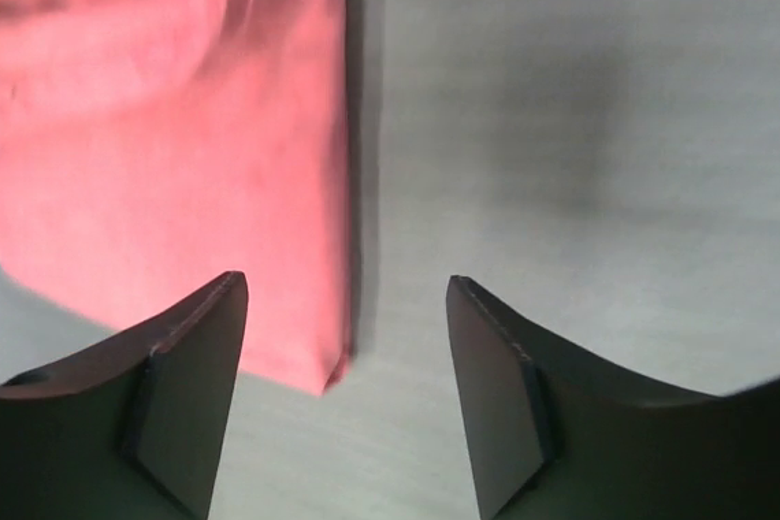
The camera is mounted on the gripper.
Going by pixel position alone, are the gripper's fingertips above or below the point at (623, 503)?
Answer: Above
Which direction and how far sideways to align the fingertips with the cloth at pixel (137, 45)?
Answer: Left 0.076 m
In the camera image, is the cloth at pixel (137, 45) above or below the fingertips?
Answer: Above
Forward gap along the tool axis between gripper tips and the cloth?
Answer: 0.089 m
